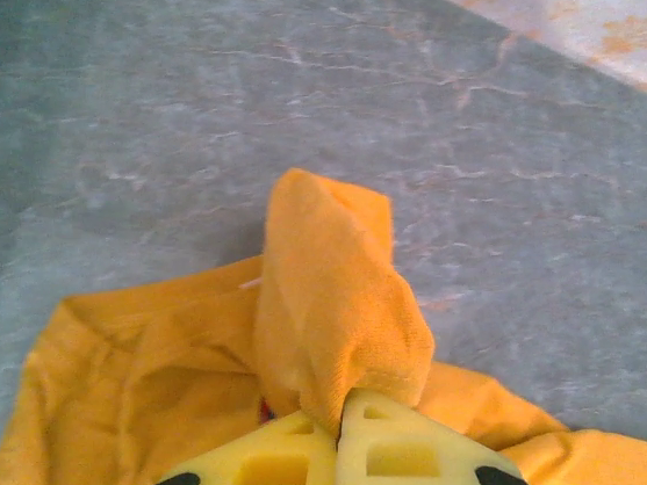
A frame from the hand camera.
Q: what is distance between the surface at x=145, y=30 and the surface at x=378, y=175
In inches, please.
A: approx 7 inches
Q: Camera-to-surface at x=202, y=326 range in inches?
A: Looks like 10 inches.
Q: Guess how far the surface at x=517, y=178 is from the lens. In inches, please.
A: I'd say 14 inches.
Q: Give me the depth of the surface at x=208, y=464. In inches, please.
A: The surface at x=208, y=464 sits about 3 inches away.
